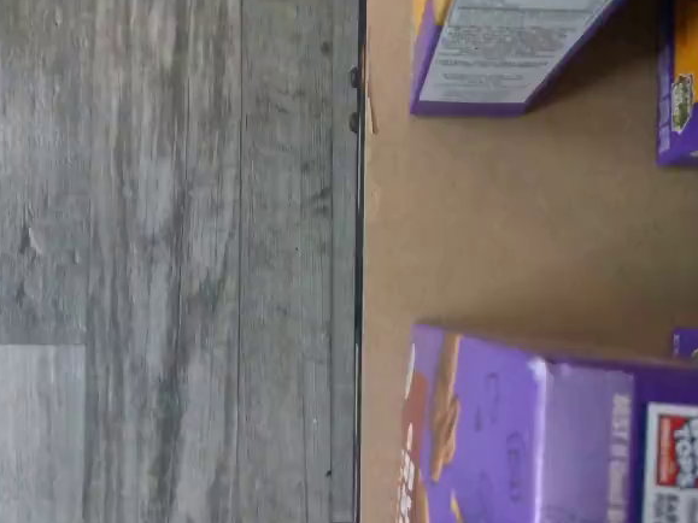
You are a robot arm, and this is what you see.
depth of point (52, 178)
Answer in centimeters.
37 centimeters
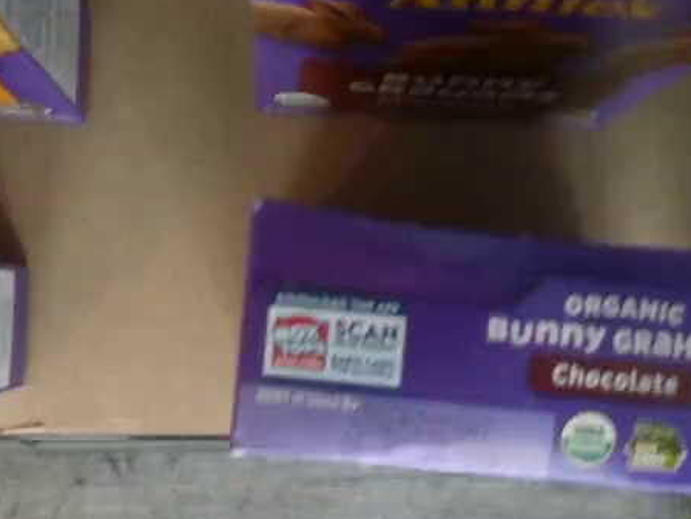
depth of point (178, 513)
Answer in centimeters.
43 centimeters
